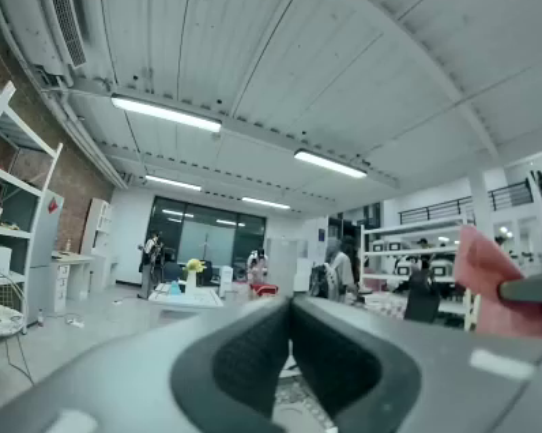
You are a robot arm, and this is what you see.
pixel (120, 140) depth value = 126.5 in
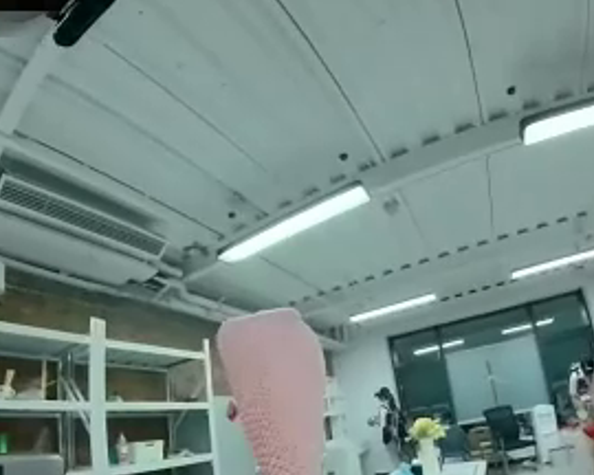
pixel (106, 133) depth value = 74.7 in
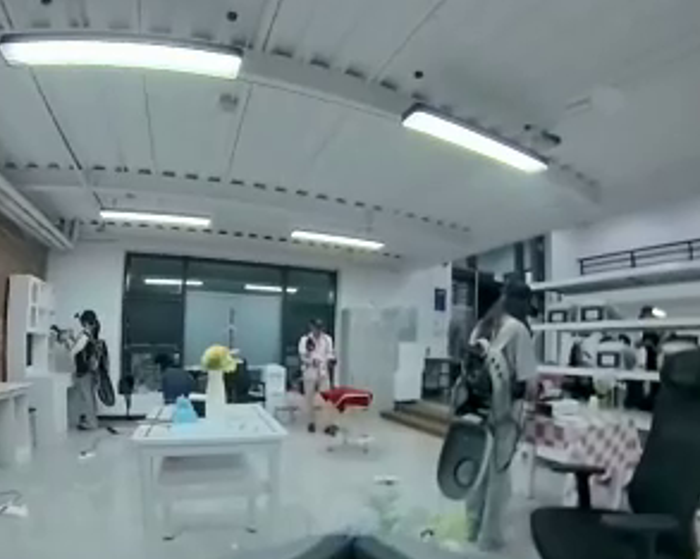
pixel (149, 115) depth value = 101.3 in
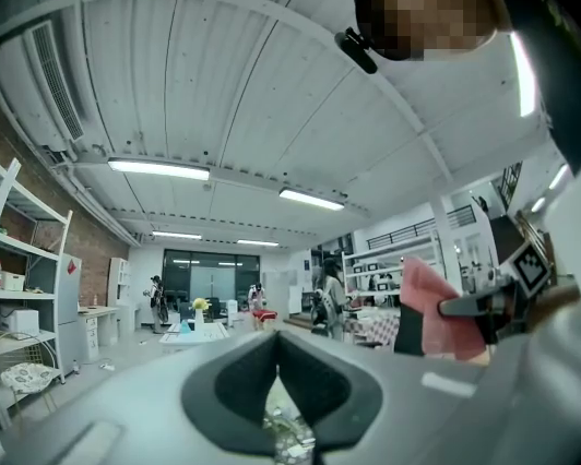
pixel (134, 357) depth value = 59.3 in
